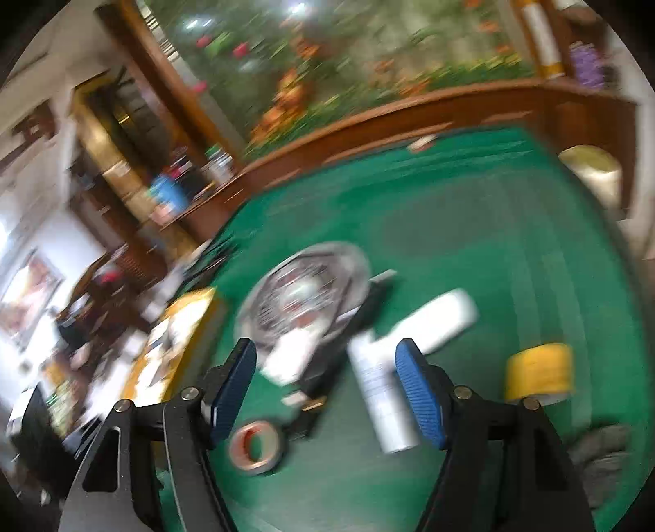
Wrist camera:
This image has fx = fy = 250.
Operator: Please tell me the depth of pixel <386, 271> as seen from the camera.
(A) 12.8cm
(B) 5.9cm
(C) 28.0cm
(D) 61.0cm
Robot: C
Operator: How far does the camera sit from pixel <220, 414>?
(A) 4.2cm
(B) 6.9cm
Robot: B
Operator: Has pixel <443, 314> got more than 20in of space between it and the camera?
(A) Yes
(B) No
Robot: B
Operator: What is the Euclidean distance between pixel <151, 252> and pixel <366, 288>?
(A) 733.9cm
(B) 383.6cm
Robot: B
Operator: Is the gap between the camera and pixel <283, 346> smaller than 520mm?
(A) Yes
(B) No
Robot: A
